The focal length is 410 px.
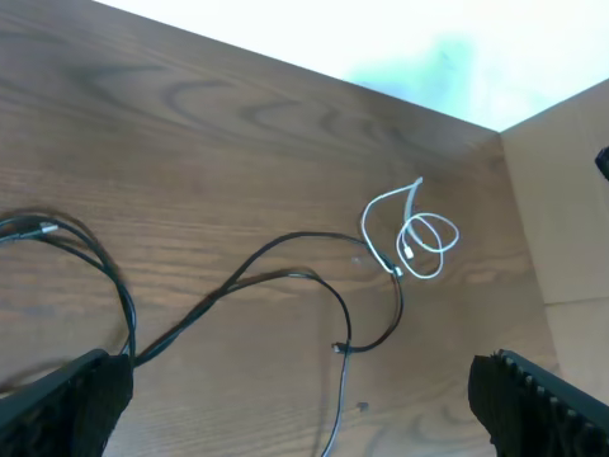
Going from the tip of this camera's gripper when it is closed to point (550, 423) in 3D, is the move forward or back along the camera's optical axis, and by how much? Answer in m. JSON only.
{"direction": "back", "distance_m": 0.018}

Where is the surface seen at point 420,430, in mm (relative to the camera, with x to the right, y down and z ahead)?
(164, 286, 580)

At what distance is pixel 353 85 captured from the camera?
0.702 metres

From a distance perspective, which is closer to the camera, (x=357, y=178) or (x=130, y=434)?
(x=130, y=434)

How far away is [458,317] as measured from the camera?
2.299ft

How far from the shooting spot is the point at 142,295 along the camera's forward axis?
1.347ft

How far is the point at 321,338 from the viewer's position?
0.524m

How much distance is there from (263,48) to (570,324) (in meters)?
0.808

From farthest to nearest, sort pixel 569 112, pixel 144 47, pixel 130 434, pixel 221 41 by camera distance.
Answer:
pixel 569 112 → pixel 221 41 → pixel 144 47 → pixel 130 434

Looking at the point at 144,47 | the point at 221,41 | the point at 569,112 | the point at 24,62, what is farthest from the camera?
the point at 569,112

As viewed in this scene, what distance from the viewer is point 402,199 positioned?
69.8cm

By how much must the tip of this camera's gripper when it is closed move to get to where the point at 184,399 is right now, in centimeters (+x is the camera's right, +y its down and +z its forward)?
(-11.8, 13.5, 31.1)

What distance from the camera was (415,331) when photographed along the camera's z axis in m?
0.630

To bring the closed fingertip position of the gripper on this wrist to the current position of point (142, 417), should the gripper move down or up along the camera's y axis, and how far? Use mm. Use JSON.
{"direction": "down", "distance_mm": 141}

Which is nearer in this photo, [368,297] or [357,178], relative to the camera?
[368,297]

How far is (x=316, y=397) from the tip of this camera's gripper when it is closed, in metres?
0.436

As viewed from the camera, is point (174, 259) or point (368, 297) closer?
point (174, 259)

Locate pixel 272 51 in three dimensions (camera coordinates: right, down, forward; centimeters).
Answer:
(-4.7, -25.5, 59.2)

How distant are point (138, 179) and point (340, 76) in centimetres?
39.0

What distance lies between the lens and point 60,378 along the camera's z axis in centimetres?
7.9

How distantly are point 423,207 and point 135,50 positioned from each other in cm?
50.7

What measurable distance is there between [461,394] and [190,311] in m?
0.463

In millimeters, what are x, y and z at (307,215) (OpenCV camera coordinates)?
(4, -18, 565)

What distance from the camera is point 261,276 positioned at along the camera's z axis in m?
0.497

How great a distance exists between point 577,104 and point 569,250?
302mm

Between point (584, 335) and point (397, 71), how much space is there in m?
0.648

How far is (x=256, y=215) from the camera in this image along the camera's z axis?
0.517m
